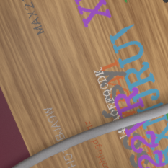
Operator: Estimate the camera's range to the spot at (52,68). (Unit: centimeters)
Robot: 19.4 centimeters
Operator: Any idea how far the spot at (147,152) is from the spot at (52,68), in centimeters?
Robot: 8.6 centimeters
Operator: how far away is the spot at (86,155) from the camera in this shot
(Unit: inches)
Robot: 8.2 inches
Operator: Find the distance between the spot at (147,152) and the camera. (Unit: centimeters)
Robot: 21.4 centimeters
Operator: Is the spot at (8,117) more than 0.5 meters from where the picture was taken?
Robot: no
